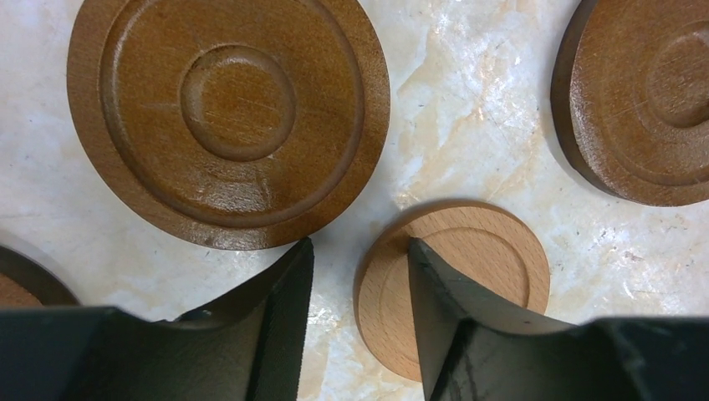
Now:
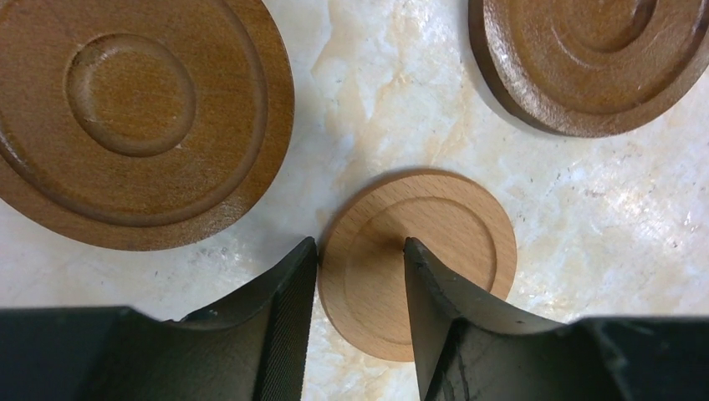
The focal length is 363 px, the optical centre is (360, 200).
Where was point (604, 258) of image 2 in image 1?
hidden
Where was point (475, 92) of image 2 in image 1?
[544, 140]
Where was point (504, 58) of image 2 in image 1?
[579, 114]
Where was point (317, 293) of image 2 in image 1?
[351, 300]
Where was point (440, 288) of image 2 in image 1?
on the gripper
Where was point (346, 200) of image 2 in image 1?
[401, 219]
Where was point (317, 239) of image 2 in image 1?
[366, 248]
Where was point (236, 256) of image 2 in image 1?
hidden
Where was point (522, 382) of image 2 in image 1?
on the gripper
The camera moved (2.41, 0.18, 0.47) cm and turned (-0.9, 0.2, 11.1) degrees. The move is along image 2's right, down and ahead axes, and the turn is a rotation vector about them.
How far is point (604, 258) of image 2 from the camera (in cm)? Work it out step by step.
In image 1: hidden, so can't triangulate
Depth by eye ≈ 18.0 cm
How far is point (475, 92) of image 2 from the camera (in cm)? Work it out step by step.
In image 1: (544, 140)
Lens distortion: small
With the camera's turn undone = (544, 140) rotated by (0.9, -0.2, -11.1) degrees = (527, 100)
Disparity in x = 527 - 475 = 52 px
Pixels from centre = 527 - 360 = 167 px
Depth = (focal length * move right - pixels from centre * move ahead) / disparity = (363 * 2.41 - 167 * 0.47) / 52 = (874.83 - 78.49) / 52 = 796.34 / 52 = 15.3 cm
